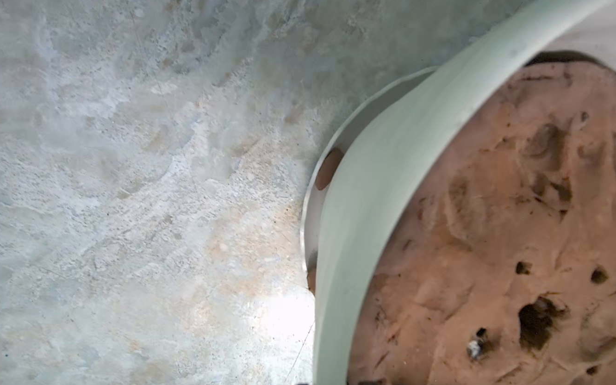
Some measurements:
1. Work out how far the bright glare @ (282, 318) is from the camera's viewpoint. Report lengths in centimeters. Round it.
25 cm
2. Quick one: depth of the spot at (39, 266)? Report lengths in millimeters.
246 mm
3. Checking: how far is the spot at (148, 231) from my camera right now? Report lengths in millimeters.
241 mm
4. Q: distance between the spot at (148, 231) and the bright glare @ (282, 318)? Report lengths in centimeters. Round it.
12 cm
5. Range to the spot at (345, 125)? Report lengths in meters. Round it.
0.23 m
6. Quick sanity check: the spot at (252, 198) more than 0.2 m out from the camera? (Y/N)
Y
